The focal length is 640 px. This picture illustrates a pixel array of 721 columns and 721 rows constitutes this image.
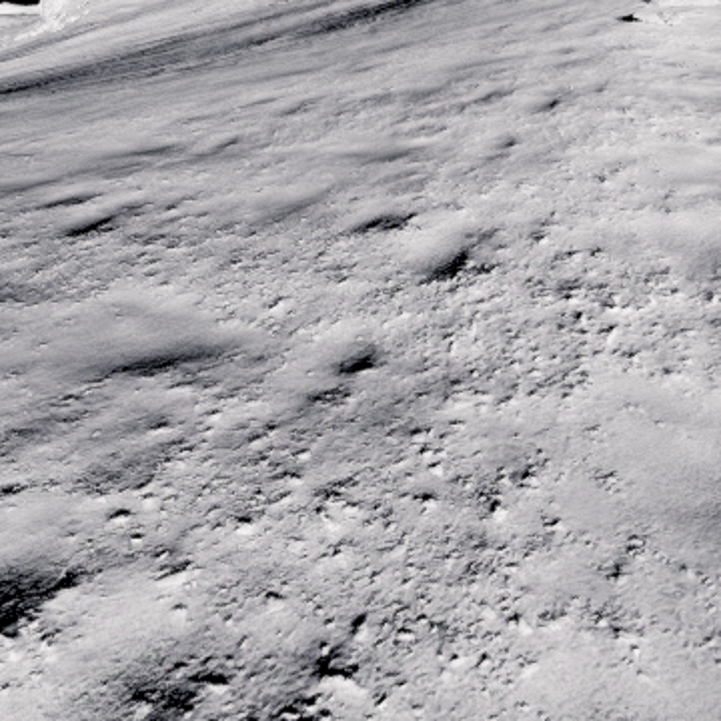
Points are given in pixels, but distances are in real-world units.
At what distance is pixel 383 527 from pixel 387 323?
1.88 metres

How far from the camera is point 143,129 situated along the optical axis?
10416mm

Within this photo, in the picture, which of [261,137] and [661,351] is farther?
[261,137]

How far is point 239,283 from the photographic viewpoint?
556 cm

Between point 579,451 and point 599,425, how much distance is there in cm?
27

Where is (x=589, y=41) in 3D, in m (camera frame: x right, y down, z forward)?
(4.04, -5.63, 10.22)

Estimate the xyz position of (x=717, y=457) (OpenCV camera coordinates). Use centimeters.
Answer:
(194, 51, 343)

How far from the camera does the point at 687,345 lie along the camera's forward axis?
420 cm

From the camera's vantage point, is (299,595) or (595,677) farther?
(299,595)

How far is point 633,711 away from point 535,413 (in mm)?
1679

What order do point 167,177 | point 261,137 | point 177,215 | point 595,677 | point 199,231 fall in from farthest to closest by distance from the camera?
1. point 261,137
2. point 167,177
3. point 177,215
4. point 199,231
5. point 595,677

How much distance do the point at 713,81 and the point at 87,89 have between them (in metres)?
15.0

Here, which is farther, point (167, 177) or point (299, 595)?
point (167, 177)

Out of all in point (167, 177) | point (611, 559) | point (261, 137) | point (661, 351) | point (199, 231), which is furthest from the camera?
point (261, 137)

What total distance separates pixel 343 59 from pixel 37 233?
25.9 ft

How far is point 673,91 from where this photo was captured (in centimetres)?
801

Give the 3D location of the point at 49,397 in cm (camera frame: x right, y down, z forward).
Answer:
(-201, 19, 450)

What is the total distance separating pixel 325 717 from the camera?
261cm

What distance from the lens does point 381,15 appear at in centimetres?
1767

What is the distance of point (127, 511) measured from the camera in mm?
3545

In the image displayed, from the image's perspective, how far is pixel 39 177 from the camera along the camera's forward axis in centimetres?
888

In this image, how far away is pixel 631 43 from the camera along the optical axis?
9.68 metres

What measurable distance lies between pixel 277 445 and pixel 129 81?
1579 centimetres
